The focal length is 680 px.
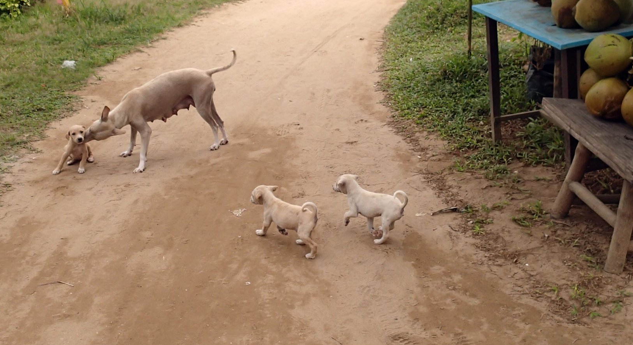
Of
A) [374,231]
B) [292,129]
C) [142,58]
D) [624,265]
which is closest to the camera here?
[624,265]

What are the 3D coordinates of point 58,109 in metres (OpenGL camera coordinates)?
(-2.69, 0.66, -7.26)

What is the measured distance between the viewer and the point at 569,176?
4.24 metres

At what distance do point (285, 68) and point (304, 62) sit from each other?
359mm

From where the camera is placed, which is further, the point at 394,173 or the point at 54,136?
the point at 54,136

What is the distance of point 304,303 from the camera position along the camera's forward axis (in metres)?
3.77

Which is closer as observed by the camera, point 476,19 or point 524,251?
point 524,251

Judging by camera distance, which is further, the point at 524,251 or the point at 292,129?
the point at 292,129

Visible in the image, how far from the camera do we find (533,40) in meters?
7.58

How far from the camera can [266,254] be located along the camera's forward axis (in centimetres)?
428

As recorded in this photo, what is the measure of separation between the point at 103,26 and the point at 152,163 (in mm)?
5121

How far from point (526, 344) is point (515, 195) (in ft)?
5.41

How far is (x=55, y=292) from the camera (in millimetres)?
4069

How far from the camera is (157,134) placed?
259 inches

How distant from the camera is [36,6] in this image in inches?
443

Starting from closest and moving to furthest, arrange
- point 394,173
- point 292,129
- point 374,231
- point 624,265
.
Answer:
point 624,265, point 374,231, point 394,173, point 292,129

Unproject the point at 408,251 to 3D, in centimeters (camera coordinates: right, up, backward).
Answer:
(57, -49, -421)

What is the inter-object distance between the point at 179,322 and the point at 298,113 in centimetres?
349

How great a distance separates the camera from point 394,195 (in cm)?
442

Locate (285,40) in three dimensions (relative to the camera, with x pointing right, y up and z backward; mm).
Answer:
(-434, 1881, -9760)

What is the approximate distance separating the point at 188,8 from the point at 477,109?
270 inches

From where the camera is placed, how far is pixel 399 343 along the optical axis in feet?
11.1

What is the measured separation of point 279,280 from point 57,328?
4.01 feet
